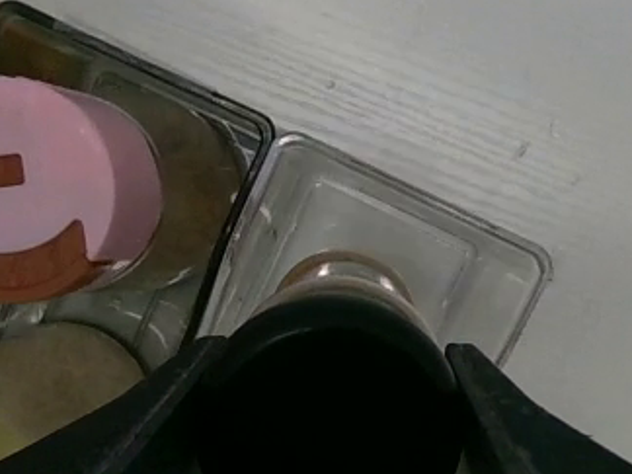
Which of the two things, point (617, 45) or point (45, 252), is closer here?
point (45, 252)

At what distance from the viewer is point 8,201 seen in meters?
0.159

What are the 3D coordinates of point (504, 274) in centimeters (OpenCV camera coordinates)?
(6.5, 1.3, 26.0)

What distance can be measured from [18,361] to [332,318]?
15.1 centimetres

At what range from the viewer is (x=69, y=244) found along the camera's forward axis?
0.521 feet

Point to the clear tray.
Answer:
(502,268)

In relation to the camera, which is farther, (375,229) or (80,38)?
(375,229)

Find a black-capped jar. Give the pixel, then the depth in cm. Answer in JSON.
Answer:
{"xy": [330, 443], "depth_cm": 11.1}

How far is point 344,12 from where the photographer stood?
0.260 meters

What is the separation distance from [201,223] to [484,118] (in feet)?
0.334

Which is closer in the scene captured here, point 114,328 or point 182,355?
point 182,355

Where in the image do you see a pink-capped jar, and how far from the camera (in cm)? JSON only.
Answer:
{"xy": [28, 190], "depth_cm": 15.9}

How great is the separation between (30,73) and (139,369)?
10.5 cm

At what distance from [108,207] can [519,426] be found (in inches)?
3.83

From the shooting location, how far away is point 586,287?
0.258 m

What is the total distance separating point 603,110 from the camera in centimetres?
25.5

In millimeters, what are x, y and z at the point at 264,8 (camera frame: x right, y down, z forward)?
(-17, -77, 262)

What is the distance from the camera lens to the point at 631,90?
0.254m

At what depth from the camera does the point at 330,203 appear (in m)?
0.264

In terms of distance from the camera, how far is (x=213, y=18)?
26.4 cm
